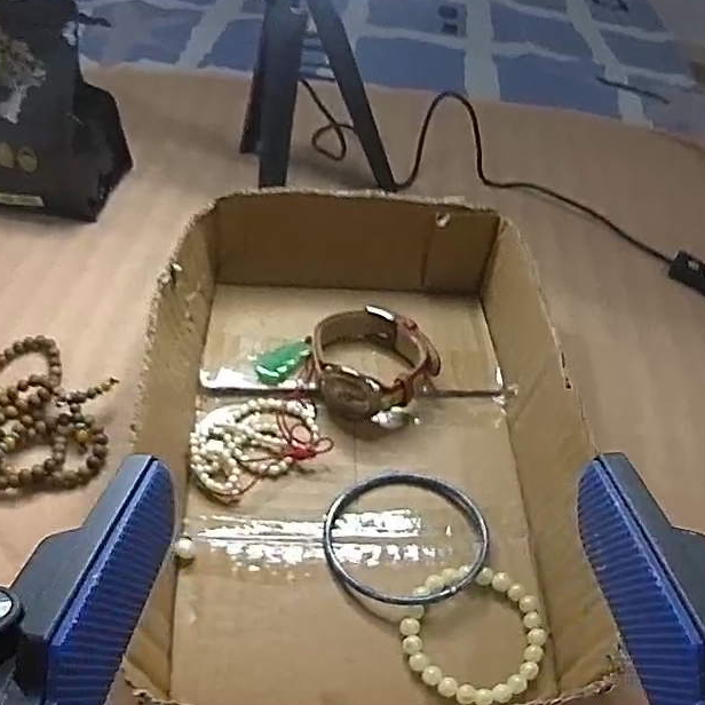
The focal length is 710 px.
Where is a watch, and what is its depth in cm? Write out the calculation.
Pixel: (348, 394)
Opposite edges: (314, 379), (427, 339)
Span in pixels = sqrt((427 - 314)**2 + (379 - 339)**2) = 120 px
Physical span ~ 6.1 cm
Depth = focal length * physical span / span in pixels = 710 * 6.1 / 120 = 36.1 cm
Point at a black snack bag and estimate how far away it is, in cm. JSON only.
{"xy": [44, 145], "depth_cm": 40.0}
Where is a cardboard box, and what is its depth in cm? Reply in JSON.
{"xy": [247, 631], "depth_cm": 25.3}
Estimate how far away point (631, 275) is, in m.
0.450
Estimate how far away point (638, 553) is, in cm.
8.9
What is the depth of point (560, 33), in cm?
79.2
